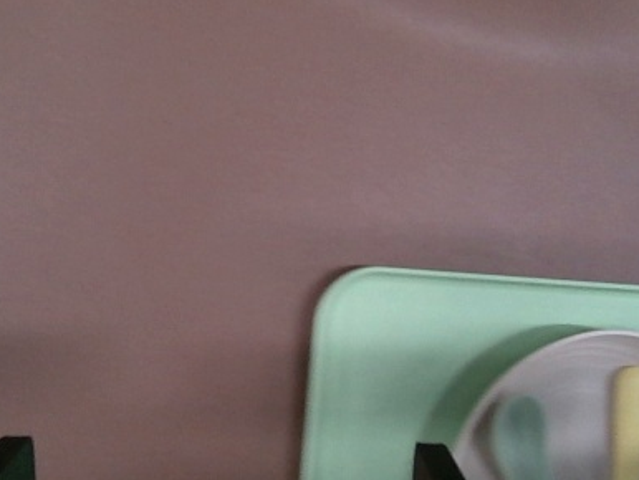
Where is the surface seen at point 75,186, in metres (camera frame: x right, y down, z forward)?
(-0.130, -0.029, 0.333)

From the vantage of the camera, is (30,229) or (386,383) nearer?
(30,229)

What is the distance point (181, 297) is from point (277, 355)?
0.209ft

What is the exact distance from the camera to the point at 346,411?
1.221 feet

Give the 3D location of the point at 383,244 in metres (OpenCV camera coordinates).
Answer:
(0.036, 0.002, 0.378)

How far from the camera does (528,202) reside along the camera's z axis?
1.317 ft

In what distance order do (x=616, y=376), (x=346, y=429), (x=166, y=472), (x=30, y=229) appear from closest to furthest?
(x=30, y=229) → (x=166, y=472) → (x=346, y=429) → (x=616, y=376)

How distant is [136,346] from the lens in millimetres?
343

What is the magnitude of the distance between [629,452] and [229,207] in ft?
0.940

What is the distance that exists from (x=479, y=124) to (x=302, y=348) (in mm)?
169

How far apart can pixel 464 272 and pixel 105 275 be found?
0.204 metres

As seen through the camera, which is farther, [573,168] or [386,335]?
[573,168]

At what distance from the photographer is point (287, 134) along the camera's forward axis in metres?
0.362

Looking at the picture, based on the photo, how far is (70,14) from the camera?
329mm

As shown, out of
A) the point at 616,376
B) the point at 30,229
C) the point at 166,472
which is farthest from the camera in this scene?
the point at 616,376

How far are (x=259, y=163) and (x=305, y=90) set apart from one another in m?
0.049

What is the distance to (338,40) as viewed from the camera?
368mm

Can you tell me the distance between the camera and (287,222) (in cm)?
36.3

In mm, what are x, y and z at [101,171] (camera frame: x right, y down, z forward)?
(-117, -37, 336)

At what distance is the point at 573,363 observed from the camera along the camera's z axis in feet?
1.309

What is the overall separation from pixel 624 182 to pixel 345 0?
210 millimetres

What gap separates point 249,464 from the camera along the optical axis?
0.361 metres

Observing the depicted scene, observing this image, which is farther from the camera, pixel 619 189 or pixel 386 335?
pixel 619 189
